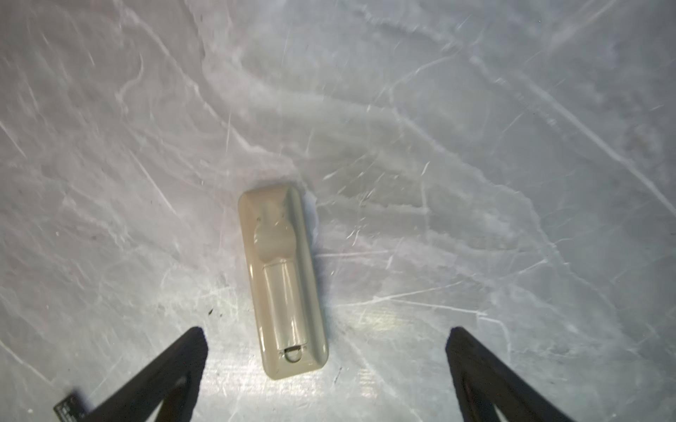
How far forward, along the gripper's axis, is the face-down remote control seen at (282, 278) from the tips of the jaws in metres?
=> ~0.072 m
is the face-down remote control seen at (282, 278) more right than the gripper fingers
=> nope
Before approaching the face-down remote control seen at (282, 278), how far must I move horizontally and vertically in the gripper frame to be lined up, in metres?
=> 0.033 m left / 0.036 m down
